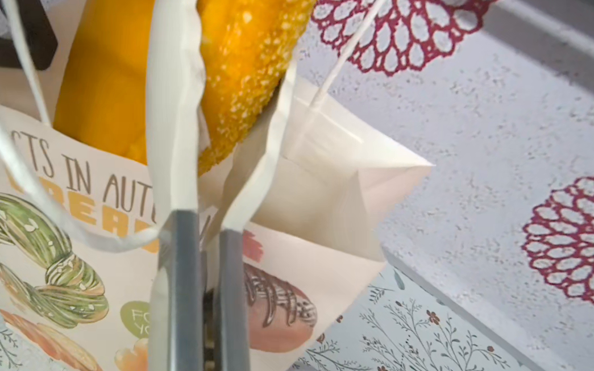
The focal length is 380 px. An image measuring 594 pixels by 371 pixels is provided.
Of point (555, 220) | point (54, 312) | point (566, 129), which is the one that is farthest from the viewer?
point (555, 220)

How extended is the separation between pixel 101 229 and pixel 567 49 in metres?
0.48

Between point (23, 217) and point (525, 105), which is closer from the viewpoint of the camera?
point (23, 217)

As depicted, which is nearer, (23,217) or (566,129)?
(23,217)

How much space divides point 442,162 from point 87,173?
0.49m

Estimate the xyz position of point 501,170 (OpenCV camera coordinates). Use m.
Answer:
(0.232, -0.014, 0.532)

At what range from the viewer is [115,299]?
0.621 ft

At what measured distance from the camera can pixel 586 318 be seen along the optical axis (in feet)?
1.86

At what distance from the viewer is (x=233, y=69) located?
102 millimetres

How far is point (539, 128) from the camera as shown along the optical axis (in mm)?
499

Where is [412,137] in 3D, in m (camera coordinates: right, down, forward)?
(0.141, -0.055, 0.555)

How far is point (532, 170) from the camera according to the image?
519mm

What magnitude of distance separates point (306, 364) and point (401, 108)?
1.056 feet

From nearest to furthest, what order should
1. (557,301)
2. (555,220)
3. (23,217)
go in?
(23,217) → (555,220) → (557,301)

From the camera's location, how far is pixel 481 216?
56.5 centimetres

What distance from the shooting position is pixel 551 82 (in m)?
0.48

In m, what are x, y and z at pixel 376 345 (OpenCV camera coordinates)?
(0.088, 0.178, 0.474)

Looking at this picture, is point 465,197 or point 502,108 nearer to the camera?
point 502,108

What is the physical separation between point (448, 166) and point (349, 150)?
36.0 centimetres

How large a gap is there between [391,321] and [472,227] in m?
0.16

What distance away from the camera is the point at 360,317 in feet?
1.61

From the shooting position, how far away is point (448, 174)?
1.824 ft

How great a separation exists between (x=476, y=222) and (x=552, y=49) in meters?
0.20
